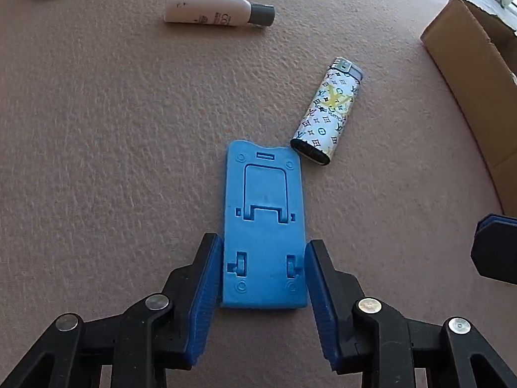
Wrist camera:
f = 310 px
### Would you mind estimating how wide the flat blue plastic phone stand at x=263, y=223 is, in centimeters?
3.6 cm

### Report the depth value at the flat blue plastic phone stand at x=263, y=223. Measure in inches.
5.1 in

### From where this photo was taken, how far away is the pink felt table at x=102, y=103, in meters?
0.139 m

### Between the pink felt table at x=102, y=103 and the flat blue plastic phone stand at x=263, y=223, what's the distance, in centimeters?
10.0 cm

